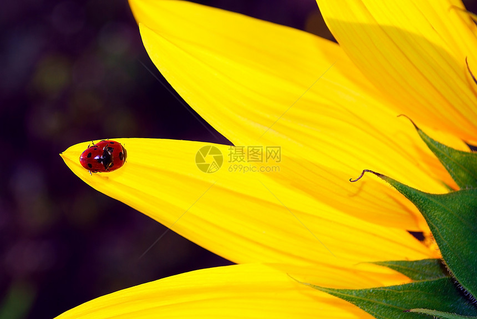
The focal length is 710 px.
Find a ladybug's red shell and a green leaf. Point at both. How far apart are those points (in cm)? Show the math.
Ladybug's red shell: pixel (103, 156), depth ~ 11.9 cm
Green leaf: pixel (417, 268), depth ~ 9.8 cm
Gap across the image ~ 5.0 cm
Depth gap = 11.9 - 9.8 = 2.1 cm
Total distance = sqrt(gap across the image**2 + depth gap**2) = sqrt(5.0**2 + 2.1**2) = 5.4 cm
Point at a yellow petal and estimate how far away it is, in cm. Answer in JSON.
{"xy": [239, 210], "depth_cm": 10.4}
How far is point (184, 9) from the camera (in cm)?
11.0
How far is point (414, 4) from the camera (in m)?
0.10
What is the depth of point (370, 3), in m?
0.10
